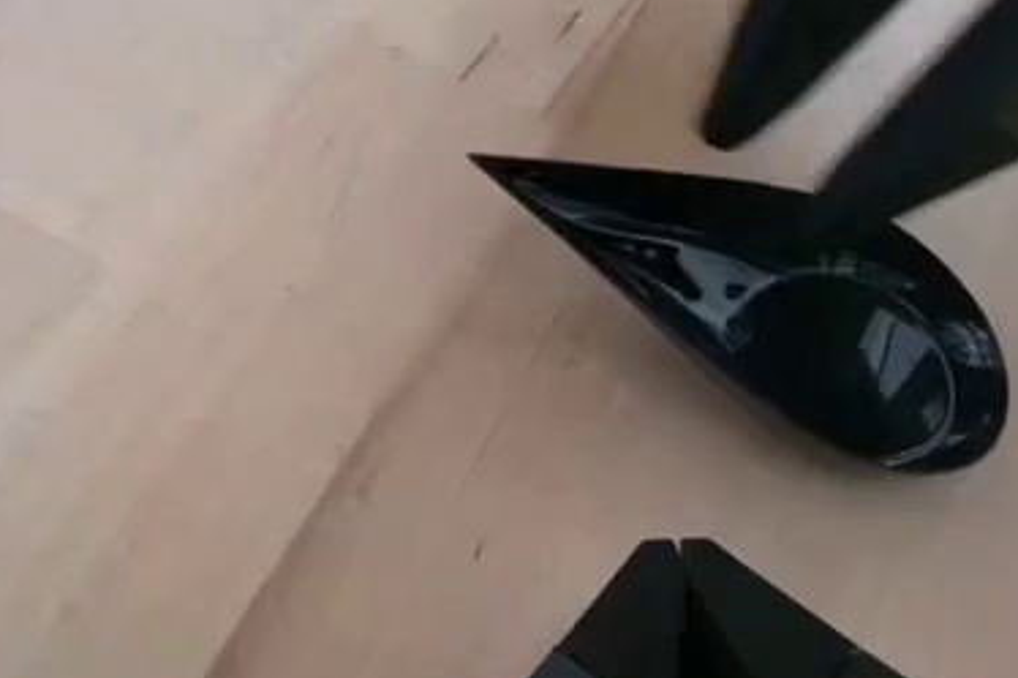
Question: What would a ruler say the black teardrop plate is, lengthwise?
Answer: 82 mm.

